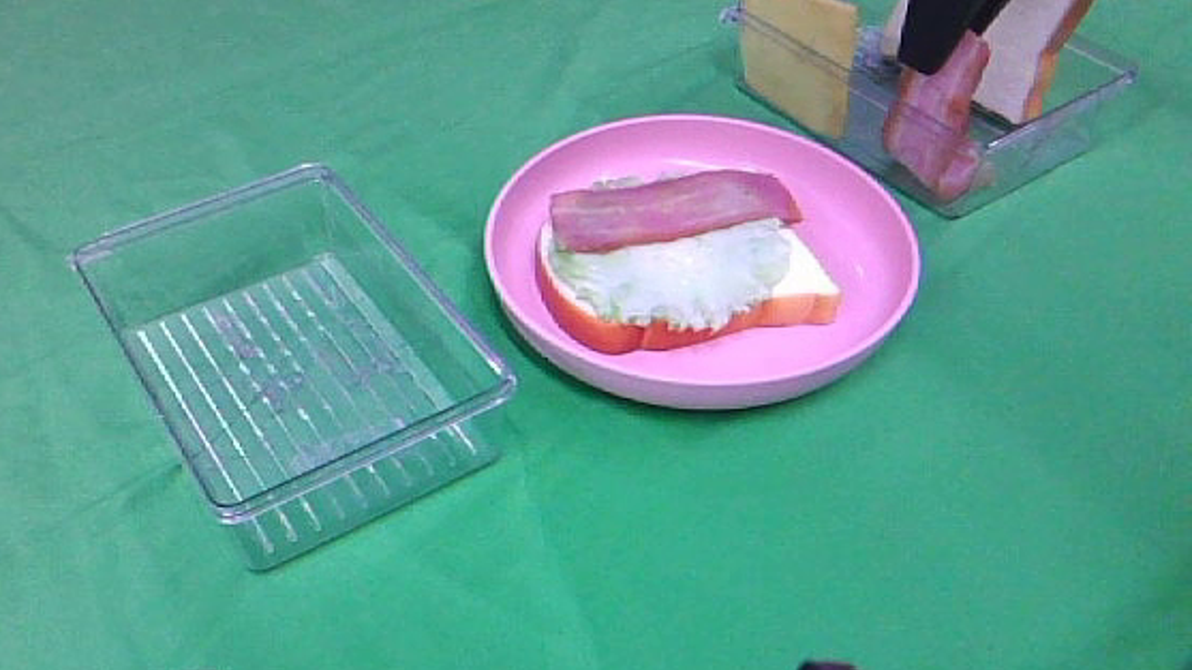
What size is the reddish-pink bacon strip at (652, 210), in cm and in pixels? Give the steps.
True size ≈ 12.2 cm
Edge pixels: (553, 225), (786, 191)
Size in the image = √((786 − 553)² + (225 − 191)²) = 235 px
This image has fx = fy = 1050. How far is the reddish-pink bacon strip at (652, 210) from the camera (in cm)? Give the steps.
Depth = focal length × true size / size in the image = 1050 × 12.2 / 235 = 54.5 cm
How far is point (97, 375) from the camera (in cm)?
51.3
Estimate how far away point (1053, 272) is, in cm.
54.9
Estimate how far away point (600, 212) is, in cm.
53.2
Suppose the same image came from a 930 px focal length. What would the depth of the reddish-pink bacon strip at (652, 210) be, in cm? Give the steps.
Depth = focal length × true size / size in the image = 930 × 12.2 / 235 = 48.3 cm
